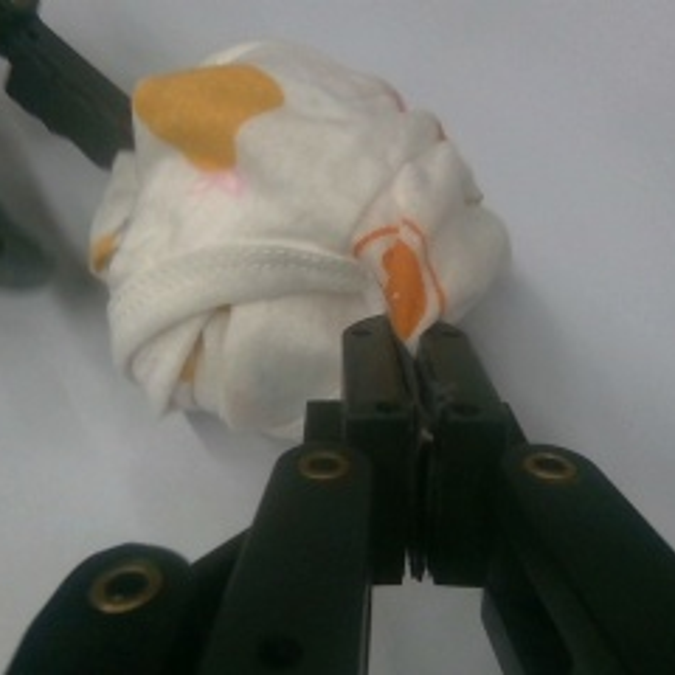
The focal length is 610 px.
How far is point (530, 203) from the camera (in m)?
0.186
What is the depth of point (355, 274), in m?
0.099
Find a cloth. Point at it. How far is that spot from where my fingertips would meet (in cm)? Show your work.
Where the fingertips would meet: at (387, 372), depth ≈ 11.2 cm
Cloth: at (296, 220), depth ≈ 9.6 cm
Forward = object depth - fingertip depth = 9.6 - 11.2 = -1.6 cm
Right of the fingertips ≈ -1.6 cm
Down from the fingertips ≈ -2.5 cm
Distance = sqrt(forward^2 + right^2 + down^2) = sqrt((-1.6)^2 + (-1.6)^2 + (-2.5)^2) = 3.4 cm
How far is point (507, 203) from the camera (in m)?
0.186
